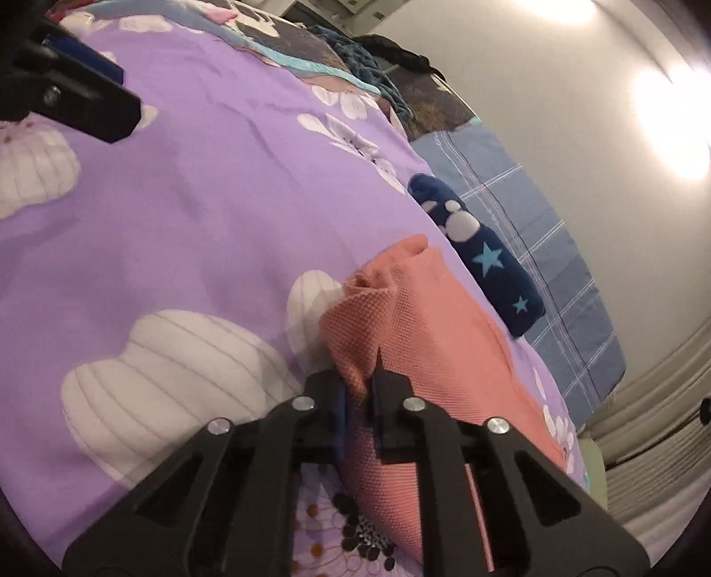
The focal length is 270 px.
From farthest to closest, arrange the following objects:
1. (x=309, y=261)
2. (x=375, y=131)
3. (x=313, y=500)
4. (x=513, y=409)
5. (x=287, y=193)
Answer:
(x=375, y=131), (x=513, y=409), (x=287, y=193), (x=309, y=261), (x=313, y=500)

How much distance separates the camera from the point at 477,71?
1033mm

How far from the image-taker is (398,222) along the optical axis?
11.28 inches

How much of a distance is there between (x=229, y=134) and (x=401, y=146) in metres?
0.562

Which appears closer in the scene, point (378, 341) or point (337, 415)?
point (337, 415)

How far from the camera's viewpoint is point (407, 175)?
1.906 feet

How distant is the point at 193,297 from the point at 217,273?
16 millimetres

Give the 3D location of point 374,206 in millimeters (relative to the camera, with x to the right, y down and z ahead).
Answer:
(18, -74, 263)

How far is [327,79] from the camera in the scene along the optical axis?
50.2cm

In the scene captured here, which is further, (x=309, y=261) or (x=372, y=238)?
(x=372, y=238)

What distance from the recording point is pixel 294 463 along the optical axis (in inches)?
2.27

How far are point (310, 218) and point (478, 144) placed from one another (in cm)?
109.3

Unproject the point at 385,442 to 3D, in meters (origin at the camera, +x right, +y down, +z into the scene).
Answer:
(0.008, 0.045, 0.066)

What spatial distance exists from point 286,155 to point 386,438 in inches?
8.25

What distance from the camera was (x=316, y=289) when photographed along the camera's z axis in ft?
0.456

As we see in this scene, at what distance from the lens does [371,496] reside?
0.079 m

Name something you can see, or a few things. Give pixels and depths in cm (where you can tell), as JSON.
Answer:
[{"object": "patterned cloth", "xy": [351, 533]}, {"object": "pink garment", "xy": [427, 329], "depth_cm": 14.5}]

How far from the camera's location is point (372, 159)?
456mm
